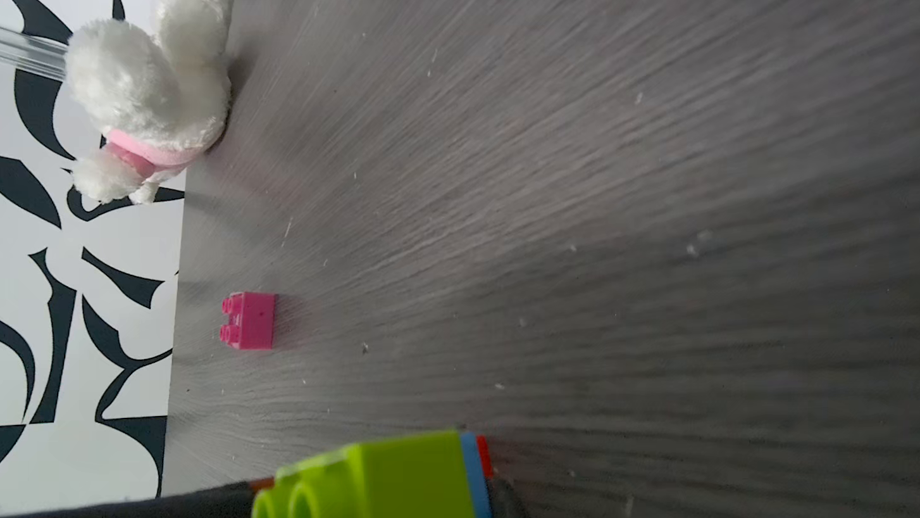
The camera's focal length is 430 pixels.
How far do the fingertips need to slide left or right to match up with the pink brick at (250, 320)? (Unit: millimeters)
Left 95 millimeters

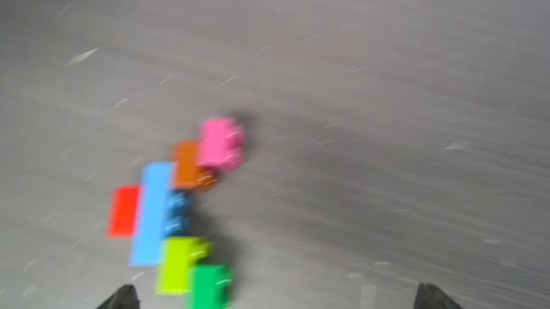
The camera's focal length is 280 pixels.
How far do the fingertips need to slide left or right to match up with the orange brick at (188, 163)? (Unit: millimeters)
Left 73 millimeters

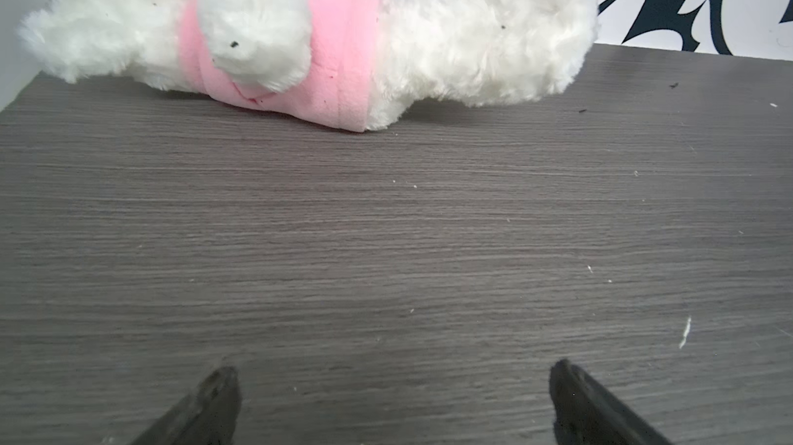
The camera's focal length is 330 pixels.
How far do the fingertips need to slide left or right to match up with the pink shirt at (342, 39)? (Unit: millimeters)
Left 27 millimeters

